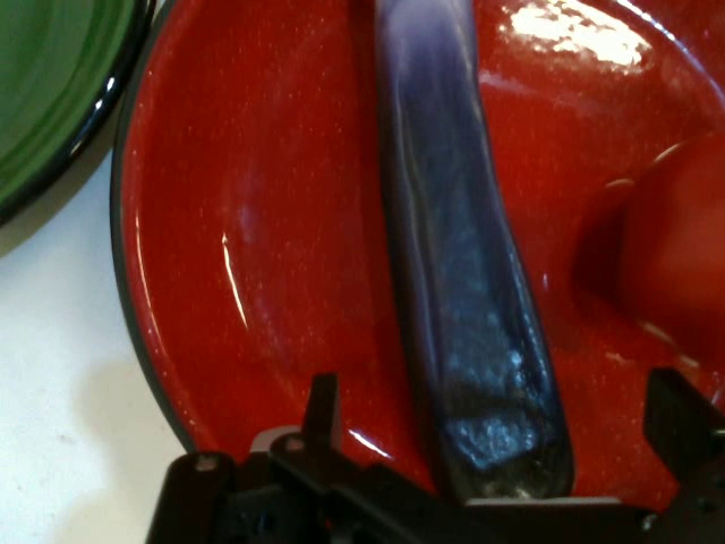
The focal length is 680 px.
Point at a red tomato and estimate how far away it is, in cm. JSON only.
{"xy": [673, 244], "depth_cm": 19.2}
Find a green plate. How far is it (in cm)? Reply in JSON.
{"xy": [69, 51], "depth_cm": 21.8}
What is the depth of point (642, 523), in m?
0.104
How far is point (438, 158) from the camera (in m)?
0.204
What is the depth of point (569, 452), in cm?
20.0
